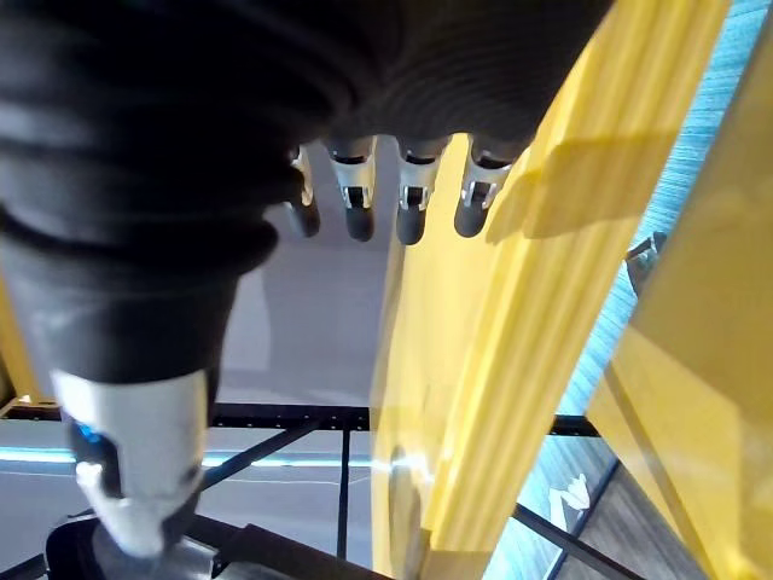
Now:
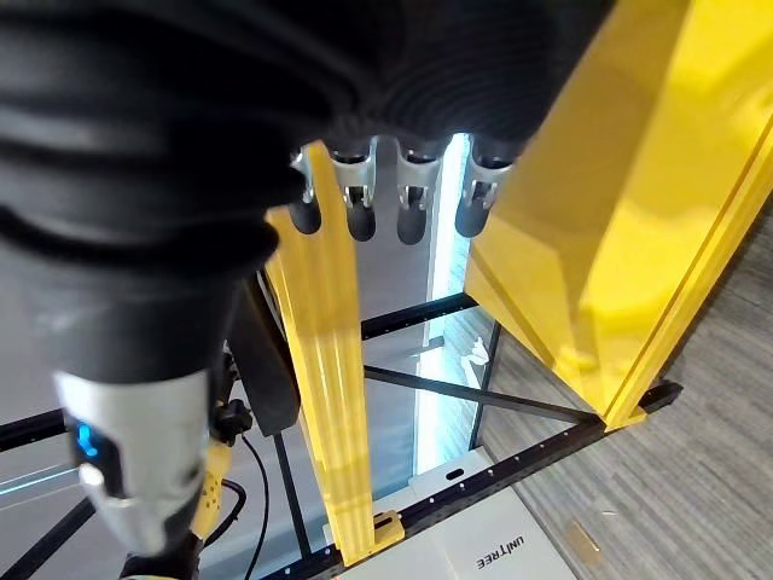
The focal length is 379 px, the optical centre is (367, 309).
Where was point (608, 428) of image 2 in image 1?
out of view
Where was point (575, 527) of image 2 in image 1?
out of view
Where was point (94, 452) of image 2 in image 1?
on the gripper
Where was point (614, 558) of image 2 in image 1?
out of view
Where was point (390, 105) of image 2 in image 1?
on the gripper
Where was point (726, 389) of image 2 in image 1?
out of view
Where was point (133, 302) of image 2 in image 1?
on the gripper
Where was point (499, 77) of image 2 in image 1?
on the gripper
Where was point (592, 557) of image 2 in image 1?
out of view
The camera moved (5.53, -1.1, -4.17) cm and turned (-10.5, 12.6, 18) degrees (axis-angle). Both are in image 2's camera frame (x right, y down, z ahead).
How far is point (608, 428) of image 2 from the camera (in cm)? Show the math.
In image 1: out of view, so can't triangulate
Estimated depth ≈ 65.5 cm
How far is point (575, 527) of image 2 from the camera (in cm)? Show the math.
In image 1: out of view, so can't triangulate
Estimated depth ≈ 105.5 cm
